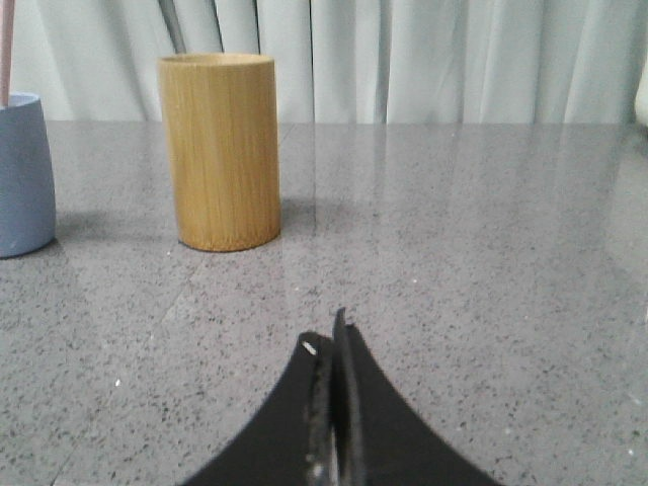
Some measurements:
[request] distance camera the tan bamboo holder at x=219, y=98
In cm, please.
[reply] approximately 32.1 cm
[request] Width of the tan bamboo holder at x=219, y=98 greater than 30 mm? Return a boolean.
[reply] true
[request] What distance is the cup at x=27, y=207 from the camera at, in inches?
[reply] approximately 14.0 in
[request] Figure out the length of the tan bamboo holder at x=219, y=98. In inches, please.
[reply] approximately 5.9 in
